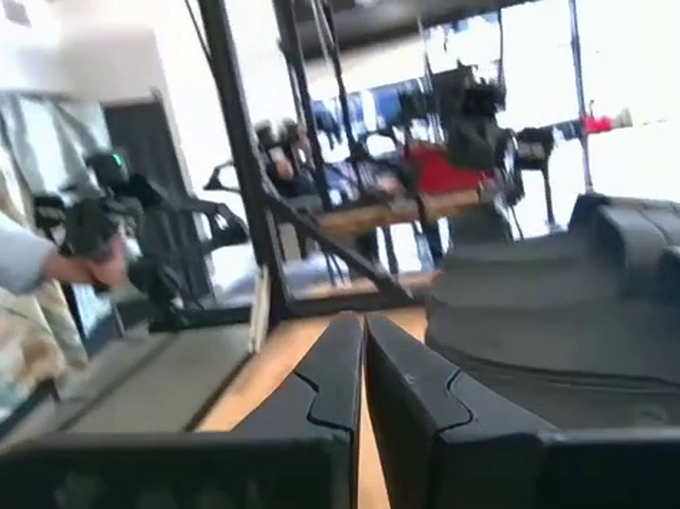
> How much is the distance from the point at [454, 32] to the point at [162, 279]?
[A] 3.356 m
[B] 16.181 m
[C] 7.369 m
A
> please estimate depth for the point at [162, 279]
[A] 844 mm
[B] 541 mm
A
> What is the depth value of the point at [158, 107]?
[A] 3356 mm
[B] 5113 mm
A
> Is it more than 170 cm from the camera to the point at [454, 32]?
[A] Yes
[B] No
A
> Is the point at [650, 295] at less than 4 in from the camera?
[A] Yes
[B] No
B
